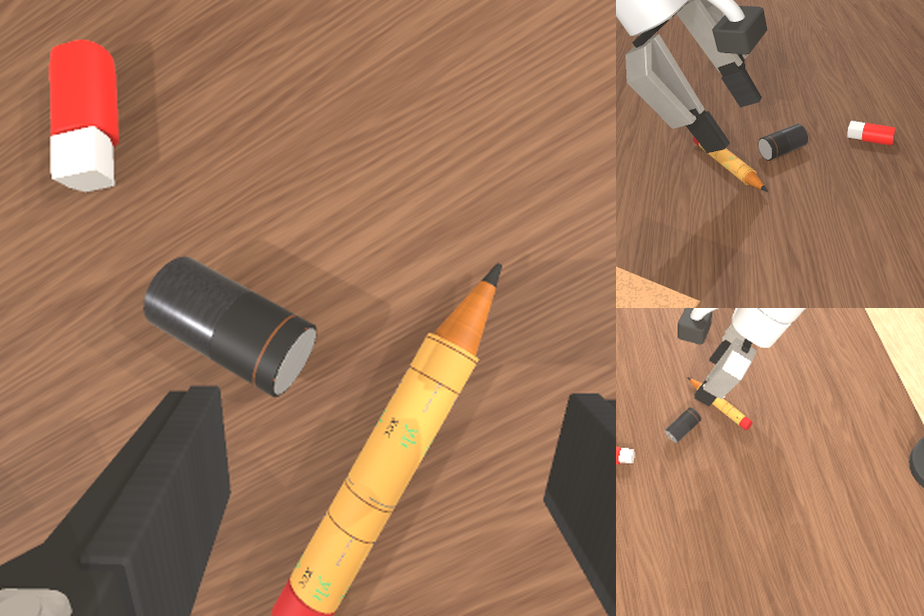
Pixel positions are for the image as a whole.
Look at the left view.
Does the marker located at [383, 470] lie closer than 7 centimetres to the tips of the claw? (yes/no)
Yes.
